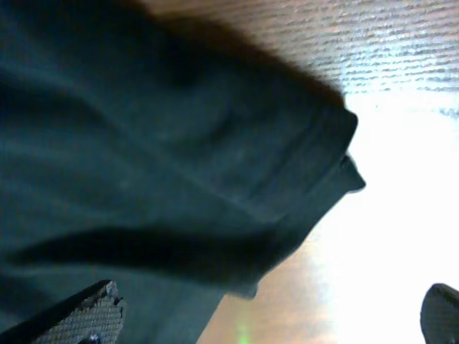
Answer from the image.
**Question:** wrist cam: the black fabric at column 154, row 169 above or below the jaws' center line, how far
Report lengths in m.
**Answer:** Roughly 0.010 m up.

**Question:** Which way is the black fabric from the fingertips, left or right, and how far (m)?
**Answer:** Approximately 0.057 m left.

**Question:** Report the depth value at the black fabric. Report lengths in m.
**Answer:** Its depth is about 0.158 m.

